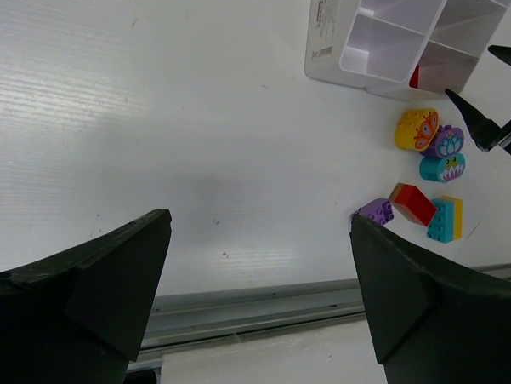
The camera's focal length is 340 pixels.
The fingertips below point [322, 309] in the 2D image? No.
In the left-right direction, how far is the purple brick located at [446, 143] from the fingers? Roughly 25.4 cm to the right for the purple brick located at [446, 143].
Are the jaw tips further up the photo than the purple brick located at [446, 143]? No.
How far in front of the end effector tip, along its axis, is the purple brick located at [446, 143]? I'd say 26.6 cm.
